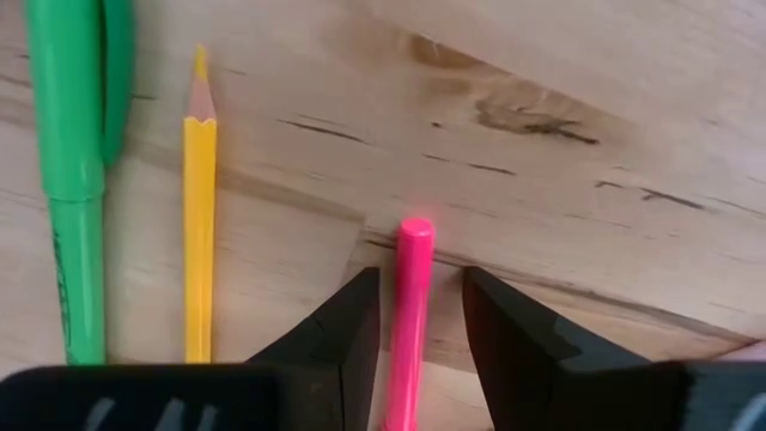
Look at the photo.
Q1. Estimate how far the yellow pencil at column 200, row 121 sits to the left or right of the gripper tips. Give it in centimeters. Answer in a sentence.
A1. The left-right offset of the yellow pencil at column 200, row 121 with respect to the end effector is 5.3 centimeters left.

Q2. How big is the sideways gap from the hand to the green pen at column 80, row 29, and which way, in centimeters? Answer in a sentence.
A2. The sideways correction needed to align the end effector with the green pen at column 80, row 29 is 7.0 centimeters left.

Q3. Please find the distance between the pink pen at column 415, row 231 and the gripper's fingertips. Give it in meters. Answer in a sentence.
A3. The pink pen at column 415, row 231 lies roughly 0.017 meters from the fingertips.

